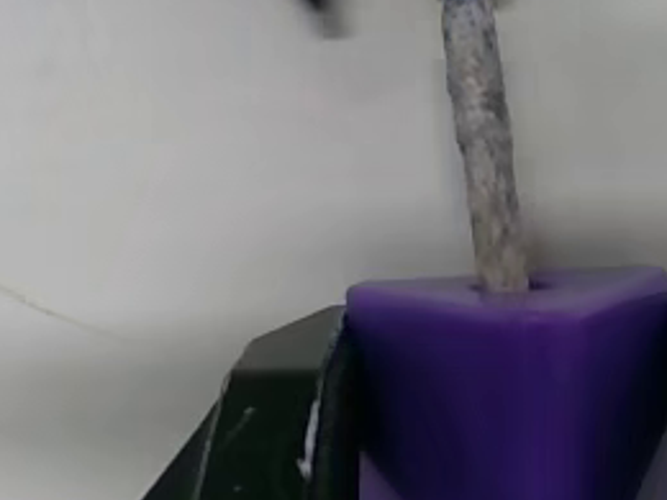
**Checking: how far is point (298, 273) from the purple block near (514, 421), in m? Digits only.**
0.034

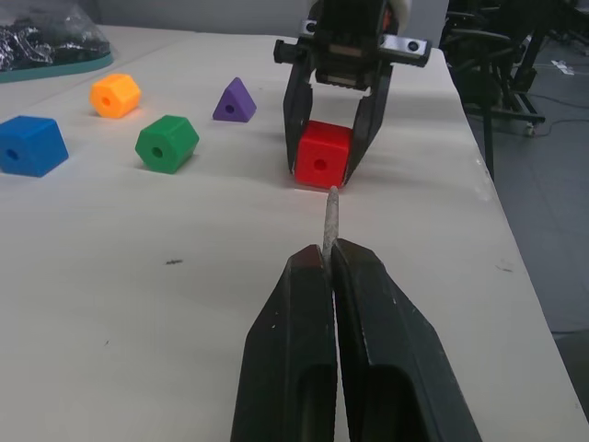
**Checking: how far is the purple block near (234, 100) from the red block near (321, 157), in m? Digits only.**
0.121

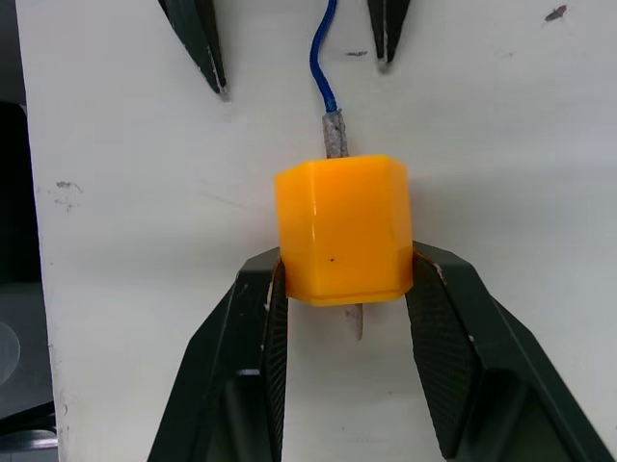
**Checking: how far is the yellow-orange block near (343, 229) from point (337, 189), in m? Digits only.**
0.009

